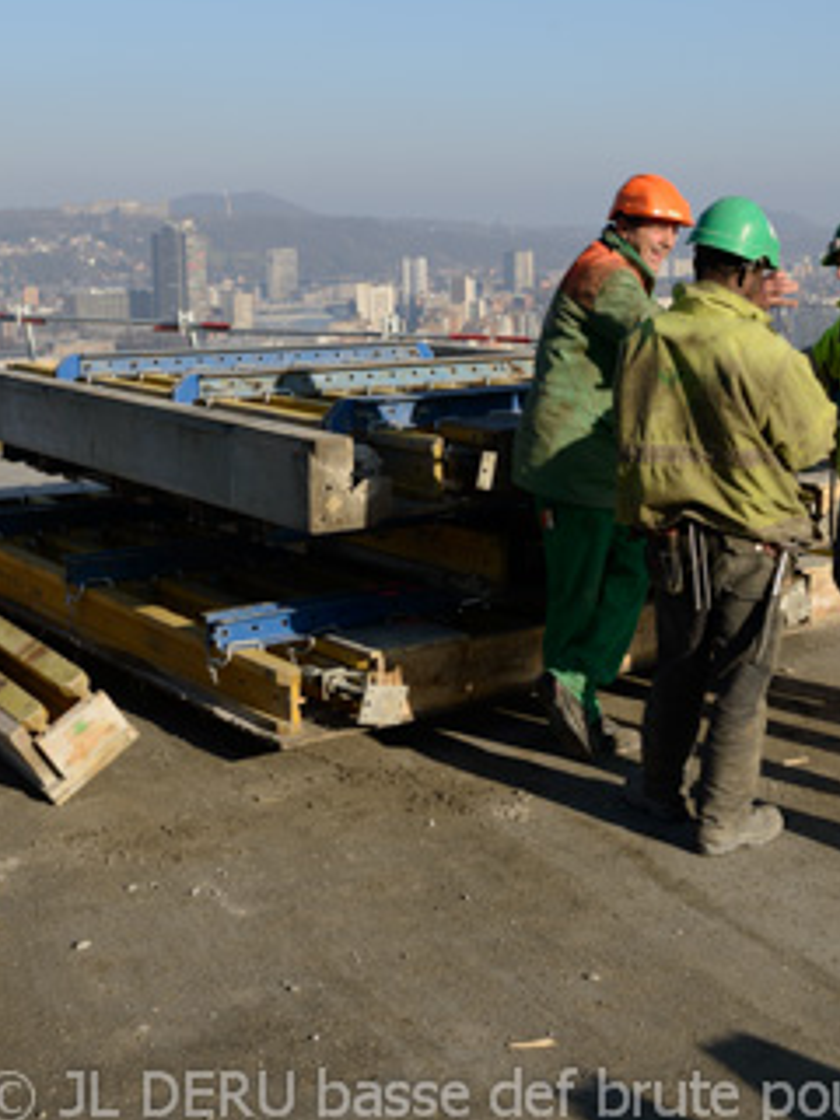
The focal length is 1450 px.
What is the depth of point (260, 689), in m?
5.148
